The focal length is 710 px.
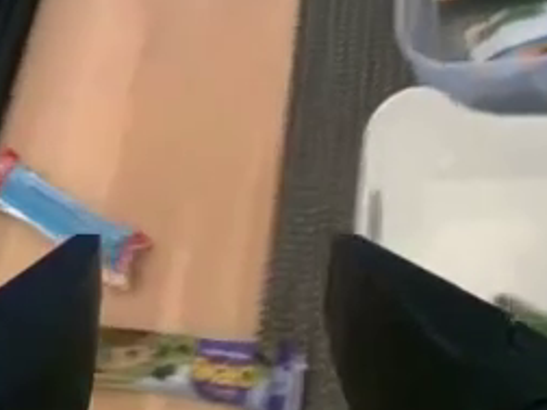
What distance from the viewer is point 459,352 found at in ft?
0.235

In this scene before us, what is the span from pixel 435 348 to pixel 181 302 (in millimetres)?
326

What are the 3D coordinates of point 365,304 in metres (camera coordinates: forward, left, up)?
(0.090, -0.011, -0.012)

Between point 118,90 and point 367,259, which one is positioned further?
point 118,90

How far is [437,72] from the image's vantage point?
1.053 feet

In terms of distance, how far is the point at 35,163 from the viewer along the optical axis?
0.455 m

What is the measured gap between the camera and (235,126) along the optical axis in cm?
42.7

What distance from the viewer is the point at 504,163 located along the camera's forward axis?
35.1cm

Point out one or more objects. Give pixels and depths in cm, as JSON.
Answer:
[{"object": "blue bar", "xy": [59, 218], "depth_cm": 40.9}]

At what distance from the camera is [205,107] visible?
439 millimetres

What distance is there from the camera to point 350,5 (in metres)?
0.443

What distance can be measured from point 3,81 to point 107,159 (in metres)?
0.116

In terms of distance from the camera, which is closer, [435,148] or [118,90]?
[435,148]

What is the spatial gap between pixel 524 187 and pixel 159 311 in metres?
0.196

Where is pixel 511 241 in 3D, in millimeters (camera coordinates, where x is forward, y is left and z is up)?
(356, -109, -16)

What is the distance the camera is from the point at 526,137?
328mm

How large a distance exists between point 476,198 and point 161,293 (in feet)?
0.564

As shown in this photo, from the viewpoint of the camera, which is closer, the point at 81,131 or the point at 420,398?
the point at 420,398
